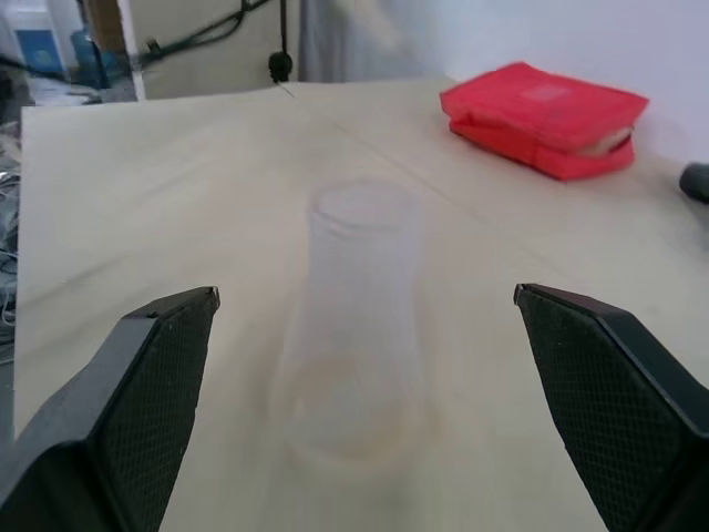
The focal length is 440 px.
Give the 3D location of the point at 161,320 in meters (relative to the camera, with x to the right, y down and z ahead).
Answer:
(-0.032, 0.009, 0.075)

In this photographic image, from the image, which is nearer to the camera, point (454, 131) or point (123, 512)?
point (123, 512)

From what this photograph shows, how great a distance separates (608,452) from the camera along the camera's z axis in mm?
69

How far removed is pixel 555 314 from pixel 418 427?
0.564ft

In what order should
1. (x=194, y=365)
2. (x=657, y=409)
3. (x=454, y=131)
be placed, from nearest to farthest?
1. (x=657, y=409)
2. (x=194, y=365)
3. (x=454, y=131)

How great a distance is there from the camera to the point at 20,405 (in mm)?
249

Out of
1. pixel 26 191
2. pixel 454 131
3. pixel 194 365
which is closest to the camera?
pixel 194 365

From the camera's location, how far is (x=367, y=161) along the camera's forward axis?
1.857 feet

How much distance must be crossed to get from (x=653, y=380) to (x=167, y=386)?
75 millimetres

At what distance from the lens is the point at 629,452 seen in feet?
0.211

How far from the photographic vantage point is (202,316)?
0.094 metres

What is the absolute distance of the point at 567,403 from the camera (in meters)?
0.080

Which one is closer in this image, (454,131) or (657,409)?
(657,409)

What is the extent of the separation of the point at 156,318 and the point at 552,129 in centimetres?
58.0

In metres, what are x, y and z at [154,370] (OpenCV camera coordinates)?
(-0.030, 0.017, 0.069)

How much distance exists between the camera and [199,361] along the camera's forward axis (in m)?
0.090

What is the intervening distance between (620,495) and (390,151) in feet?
1.865

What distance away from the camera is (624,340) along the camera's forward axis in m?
0.068

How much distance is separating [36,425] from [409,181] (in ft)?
1.627

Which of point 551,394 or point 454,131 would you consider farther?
point 454,131

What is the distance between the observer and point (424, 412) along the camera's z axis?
0.805 feet

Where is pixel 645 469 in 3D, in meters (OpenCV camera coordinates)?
(0.043, 0.029, 0.062)

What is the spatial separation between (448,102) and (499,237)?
31.2 centimetres
